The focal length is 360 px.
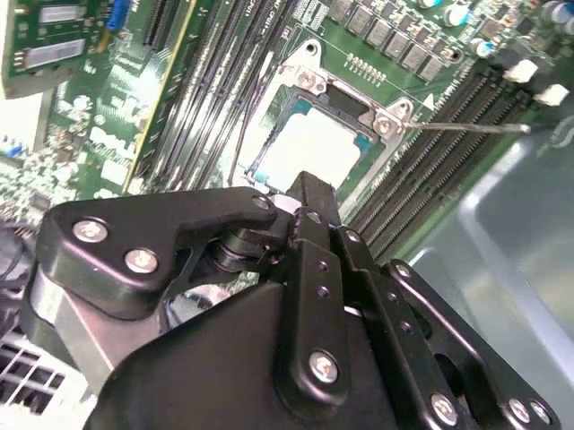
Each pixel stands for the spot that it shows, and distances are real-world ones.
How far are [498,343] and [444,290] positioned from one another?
0.146 ft

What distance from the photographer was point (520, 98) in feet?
0.556

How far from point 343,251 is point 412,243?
12.8cm

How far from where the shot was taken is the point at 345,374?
0.207 feet

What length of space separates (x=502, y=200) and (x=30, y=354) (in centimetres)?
31.4

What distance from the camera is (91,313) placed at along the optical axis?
0.064 metres

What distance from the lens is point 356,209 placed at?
0.217m

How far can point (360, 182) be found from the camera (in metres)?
0.207

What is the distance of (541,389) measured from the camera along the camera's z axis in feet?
0.418

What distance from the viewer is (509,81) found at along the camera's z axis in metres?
0.164

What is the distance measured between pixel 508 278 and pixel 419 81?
0.340 ft

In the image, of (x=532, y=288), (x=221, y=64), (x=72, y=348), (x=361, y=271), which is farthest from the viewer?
(x=221, y=64)

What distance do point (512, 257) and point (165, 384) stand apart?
0.551ft

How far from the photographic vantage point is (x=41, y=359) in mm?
242

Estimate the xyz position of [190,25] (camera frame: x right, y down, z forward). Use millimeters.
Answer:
(-39, -77, 144)

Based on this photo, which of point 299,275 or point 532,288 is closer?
point 299,275

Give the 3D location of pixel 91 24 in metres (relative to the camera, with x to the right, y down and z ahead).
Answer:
(-0.082, -0.080, 0.148)

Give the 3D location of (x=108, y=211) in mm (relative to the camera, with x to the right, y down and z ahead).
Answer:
(-38, 0, 75)

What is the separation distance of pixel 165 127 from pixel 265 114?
54 millimetres

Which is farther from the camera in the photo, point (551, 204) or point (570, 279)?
point (551, 204)

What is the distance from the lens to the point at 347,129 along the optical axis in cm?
18.5

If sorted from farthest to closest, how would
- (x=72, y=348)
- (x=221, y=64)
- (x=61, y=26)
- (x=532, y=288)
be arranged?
(x=221, y=64), (x=532, y=288), (x=61, y=26), (x=72, y=348)

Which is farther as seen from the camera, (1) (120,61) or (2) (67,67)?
(1) (120,61)
